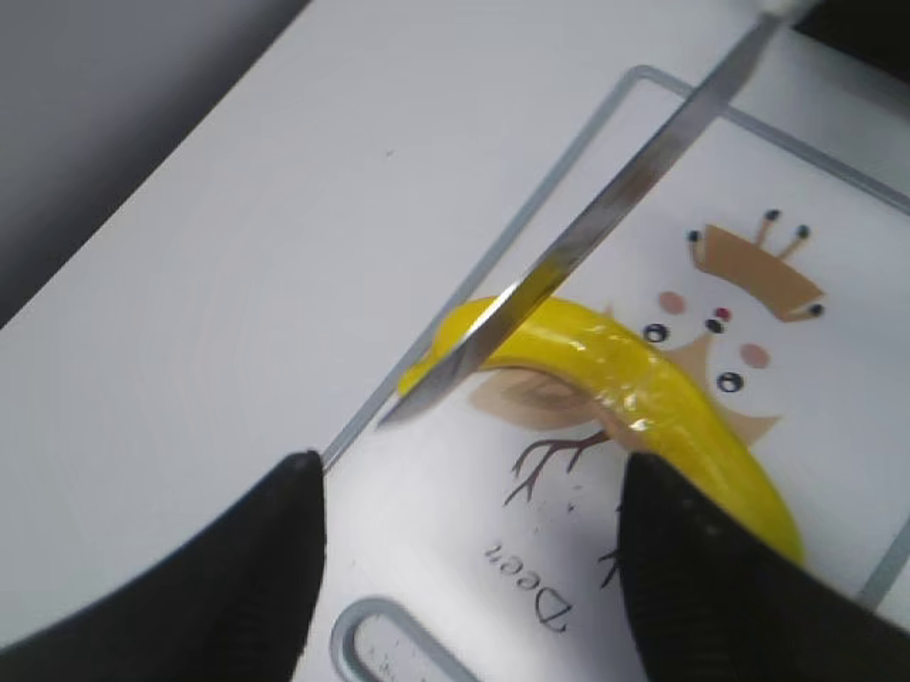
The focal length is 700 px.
the banana at (640, 391) offset left or right (metres; count right as positive) = +0.07
the knife blade at (597, 229) left or right of hand = right
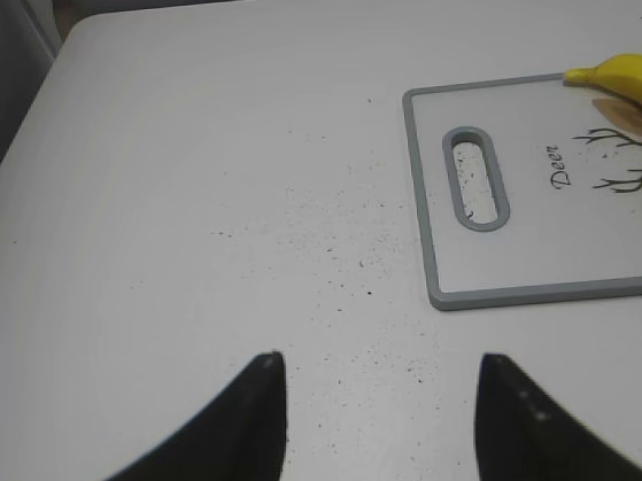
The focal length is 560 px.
the board at (541, 257) offset left or right (metres; positive means right) = +0.11
